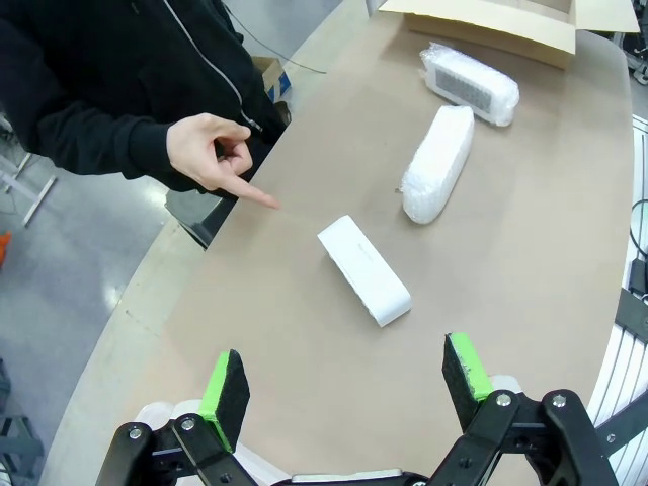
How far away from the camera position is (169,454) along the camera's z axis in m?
0.087

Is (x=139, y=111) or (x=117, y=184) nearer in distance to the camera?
(x=139, y=111)

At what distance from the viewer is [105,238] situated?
1825mm

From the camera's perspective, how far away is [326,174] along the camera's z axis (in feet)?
1.854

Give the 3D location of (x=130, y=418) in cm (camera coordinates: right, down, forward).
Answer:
(-30.4, 27.1, 48.0)

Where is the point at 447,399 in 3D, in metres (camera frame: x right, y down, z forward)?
(0.148, 0.182, 0.396)

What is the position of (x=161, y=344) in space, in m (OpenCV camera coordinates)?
(-0.249, 0.151, 0.517)

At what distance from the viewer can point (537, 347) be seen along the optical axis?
15.34 inches

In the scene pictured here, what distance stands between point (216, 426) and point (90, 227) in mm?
2254

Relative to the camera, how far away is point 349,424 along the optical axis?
412 millimetres

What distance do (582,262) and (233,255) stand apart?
50.9 centimetres

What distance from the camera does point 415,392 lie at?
0.409 m

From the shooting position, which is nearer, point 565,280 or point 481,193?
point 565,280

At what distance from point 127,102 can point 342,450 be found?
22.46 inches

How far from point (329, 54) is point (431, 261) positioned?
1887mm

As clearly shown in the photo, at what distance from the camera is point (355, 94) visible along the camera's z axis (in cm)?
62.2

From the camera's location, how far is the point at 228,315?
0.510 m

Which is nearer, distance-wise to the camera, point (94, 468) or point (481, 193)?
point (481, 193)

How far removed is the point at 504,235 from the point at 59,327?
2181 mm

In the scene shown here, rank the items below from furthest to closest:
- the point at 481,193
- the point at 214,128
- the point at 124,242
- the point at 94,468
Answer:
1. the point at 124,242
2. the point at 94,468
3. the point at 481,193
4. the point at 214,128

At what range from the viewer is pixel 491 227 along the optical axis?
466 millimetres

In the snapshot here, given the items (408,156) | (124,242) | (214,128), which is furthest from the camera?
(124,242)

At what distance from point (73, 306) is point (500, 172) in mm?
2104
